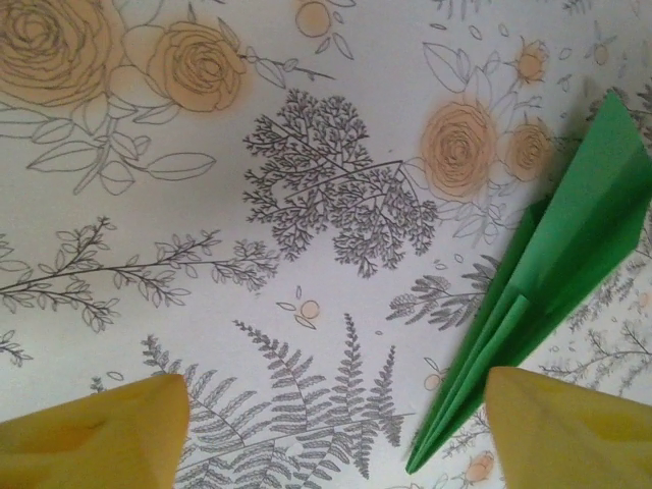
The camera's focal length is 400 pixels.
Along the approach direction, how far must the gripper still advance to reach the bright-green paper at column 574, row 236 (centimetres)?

10.7 cm

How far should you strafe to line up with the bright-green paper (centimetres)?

11.8 cm to the right

